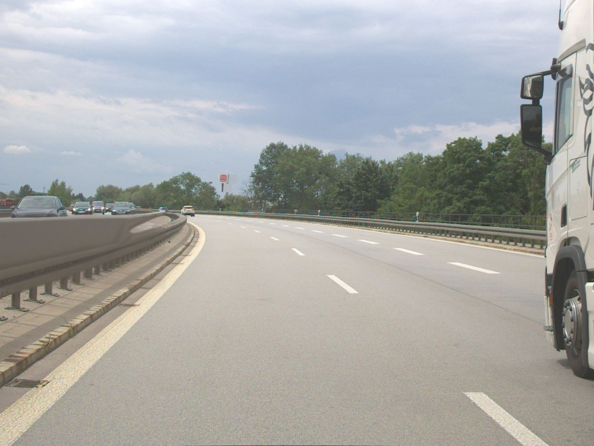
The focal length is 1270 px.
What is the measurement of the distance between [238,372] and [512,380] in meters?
2.45

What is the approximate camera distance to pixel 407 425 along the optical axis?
892 cm

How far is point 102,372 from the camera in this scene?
11617 mm

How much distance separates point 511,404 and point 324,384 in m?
1.77

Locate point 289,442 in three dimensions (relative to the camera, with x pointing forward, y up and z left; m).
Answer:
(8.30, -1.42, 0.05)

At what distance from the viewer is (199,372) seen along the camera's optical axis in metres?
11.6

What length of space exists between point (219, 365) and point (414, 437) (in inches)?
154

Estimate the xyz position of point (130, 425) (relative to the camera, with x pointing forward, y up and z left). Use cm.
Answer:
(874, -138, 115)

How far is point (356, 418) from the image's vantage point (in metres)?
9.20

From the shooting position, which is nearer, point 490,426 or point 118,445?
point 118,445

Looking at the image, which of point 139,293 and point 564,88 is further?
point 139,293

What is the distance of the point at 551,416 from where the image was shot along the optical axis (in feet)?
30.6

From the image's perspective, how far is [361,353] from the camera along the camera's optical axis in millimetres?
13132

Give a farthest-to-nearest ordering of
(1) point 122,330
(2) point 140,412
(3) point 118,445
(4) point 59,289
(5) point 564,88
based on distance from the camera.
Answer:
(4) point 59,289 > (1) point 122,330 > (5) point 564,88 > (2) point 140,412 > (3) point 118,445

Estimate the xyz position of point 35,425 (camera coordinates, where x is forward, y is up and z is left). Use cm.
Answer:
(880, -140, 181)

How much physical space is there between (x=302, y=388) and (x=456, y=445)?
2723 mm

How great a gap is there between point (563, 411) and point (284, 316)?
8011mm

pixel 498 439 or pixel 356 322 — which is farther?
pixel 356 322

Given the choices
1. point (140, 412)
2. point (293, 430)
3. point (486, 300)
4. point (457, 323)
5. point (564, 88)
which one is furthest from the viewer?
point (486, 300)

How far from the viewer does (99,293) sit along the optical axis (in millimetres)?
19401

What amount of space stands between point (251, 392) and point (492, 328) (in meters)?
6.24

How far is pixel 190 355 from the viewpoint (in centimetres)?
1284

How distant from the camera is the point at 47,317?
15.2m
